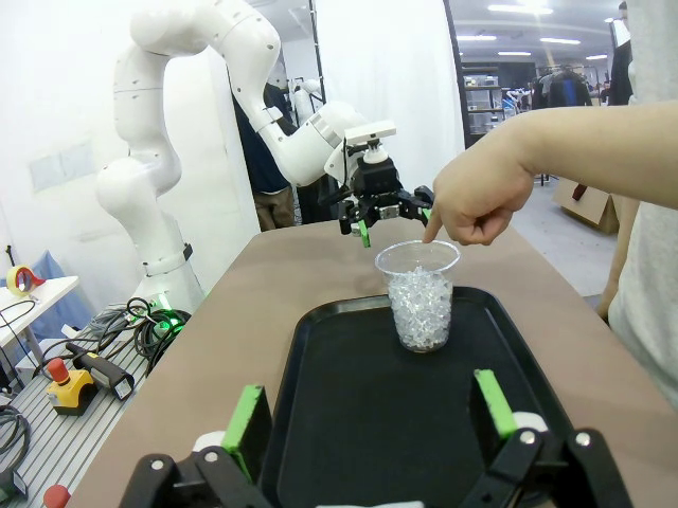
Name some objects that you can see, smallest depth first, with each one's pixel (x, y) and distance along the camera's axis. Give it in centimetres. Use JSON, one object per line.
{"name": "black tray", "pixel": [361, 418], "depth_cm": 34.3}
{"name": "clear plastic cup", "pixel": [417, 274], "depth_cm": 37.4}
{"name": "white side table", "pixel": [45, 296], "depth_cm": 87.2}
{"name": "yellow tape roll", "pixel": [20, 279], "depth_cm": 92.1}
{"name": "blue cloth", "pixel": [71, 310], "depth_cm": 192.1}
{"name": "cardboard box", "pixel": [595, 207], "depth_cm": 254.4}
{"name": "blue cloth", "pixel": [569, 86], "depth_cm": 305.5}

